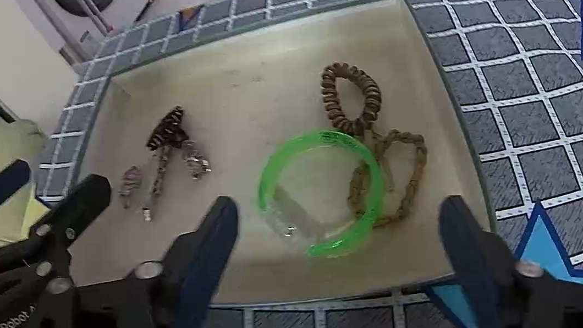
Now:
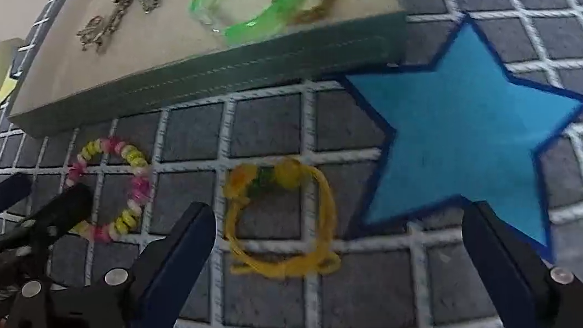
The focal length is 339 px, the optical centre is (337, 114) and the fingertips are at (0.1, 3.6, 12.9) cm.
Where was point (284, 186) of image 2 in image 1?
out of view
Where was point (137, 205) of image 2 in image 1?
out of view
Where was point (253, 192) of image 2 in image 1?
out of view
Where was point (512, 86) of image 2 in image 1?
[573, 280]
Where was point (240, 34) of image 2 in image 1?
[324, 252]
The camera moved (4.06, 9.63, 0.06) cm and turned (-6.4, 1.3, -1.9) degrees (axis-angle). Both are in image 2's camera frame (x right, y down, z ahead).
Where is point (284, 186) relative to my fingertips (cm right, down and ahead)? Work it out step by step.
In image 1: out of view, so can't triangulate
Depth by eye ≈ 14.2 cm
Right of the camera = (x - centre x) * depth / focal length = (284 - 337) * 14.2 / 339 = -2.2 cm
Down from the camera = (y - centre y) * depth / focal length = (186 - 114) * 14.2 / 339 = 3.0 cm
Offset = (right, down, depth) - fingertips = (-2.2, 3.0, 14.2) - (0.1, 3.6, 12.9) = (-2.3, -0.6, 1.3) cm
Is that point where the fingertips would close? maybe
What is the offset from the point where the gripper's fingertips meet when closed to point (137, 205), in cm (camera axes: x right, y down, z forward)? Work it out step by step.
In image 1: out of view, so can't triangulate
Depth by eye ≈ 14.6 cm
Right of the camera ≈ -10.1 cm
Down from the camera ≈ 4.6 cm
Offset = (right, down, depth) - fingertips = (-10.1, 4.6, 14.6) - (0.1, 3.6, 12.9) = (-10.2, 1.0, 1.7) cm
Is that point where the fingertips would close? no
